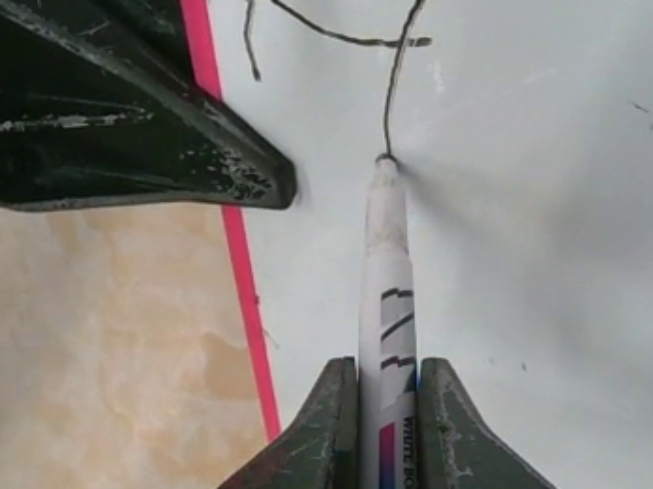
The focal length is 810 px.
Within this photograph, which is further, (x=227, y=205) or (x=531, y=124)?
(x=227, y=205)

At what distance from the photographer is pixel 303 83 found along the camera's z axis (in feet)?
0.566

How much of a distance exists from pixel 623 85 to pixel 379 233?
0.053 m

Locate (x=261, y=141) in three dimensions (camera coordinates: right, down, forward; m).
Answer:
(-0.014, -0.023, 0.188)

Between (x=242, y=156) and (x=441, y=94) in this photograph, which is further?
(x=242, y=156)

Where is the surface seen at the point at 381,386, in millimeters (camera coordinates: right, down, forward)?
(8, 21, 119)

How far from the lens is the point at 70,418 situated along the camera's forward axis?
40.0 cm

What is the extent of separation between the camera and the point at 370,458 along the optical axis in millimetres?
92

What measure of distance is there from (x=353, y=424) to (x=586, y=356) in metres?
0.104

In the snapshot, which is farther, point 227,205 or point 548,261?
point 227,205

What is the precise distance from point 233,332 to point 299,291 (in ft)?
0.510

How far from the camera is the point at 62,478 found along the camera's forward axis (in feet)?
1.315

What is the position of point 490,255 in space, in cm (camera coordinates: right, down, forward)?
(3.8, 0.3, 18.2)

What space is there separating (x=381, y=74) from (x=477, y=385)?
0.096 meters

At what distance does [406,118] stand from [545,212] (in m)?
0.035

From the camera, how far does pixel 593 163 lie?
0.153m

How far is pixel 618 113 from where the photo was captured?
0.143 metres

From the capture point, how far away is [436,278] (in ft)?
0.642

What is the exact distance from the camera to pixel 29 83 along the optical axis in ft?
0.638

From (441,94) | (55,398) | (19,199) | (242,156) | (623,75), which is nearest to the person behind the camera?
(623,75)

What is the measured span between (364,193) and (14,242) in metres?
0.281

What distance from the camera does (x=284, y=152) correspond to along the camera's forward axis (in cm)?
18.9

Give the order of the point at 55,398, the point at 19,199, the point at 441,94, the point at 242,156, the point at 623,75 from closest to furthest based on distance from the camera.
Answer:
the point at 623,75 < the point at 441,94 < the point at 242,156 < the point at 19,199 < the point at 55,398
